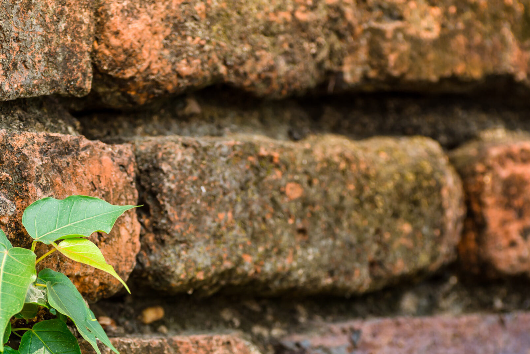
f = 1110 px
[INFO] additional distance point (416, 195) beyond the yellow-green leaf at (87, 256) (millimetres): 191
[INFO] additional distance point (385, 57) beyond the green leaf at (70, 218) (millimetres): 180
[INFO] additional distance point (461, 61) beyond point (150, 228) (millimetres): 133
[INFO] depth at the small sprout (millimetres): 594
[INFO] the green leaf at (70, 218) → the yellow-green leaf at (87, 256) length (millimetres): 22
